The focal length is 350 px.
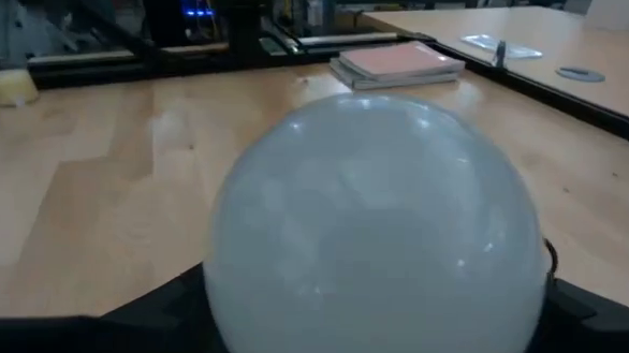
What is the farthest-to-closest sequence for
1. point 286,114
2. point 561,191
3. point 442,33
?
point 442,33
point 286,114
point 561,191

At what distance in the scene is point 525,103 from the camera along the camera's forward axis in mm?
483

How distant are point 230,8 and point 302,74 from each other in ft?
0.48

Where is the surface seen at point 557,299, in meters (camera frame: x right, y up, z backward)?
(0.044, -0.023, -0.062)

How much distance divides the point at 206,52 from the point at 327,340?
23.03 inches

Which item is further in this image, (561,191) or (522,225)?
(561,191)

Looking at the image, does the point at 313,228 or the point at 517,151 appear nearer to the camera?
the point at 313,228

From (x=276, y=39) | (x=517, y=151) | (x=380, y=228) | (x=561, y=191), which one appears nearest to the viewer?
(x=380, y=228)

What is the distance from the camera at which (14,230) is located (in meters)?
0.26

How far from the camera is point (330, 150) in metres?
0.07

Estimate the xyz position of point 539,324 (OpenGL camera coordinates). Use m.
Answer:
(0.044, -0.029, -0.066)

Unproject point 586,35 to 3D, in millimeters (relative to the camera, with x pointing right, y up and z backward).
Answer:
(665, 344, -841)

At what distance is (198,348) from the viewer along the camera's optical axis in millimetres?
62

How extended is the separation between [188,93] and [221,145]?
0.524 feet

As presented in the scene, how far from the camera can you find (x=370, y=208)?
61 mm

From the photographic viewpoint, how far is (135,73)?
514 millimetres

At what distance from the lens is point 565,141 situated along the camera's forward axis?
0.40m

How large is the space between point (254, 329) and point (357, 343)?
1.9 centimetres

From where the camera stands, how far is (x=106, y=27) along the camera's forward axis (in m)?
0.48

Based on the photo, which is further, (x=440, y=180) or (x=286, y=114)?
(x=286, y=114)

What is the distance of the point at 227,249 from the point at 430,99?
47.2 centimetres

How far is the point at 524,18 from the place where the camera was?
1.00 meters

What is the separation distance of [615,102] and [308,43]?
0.48 meters
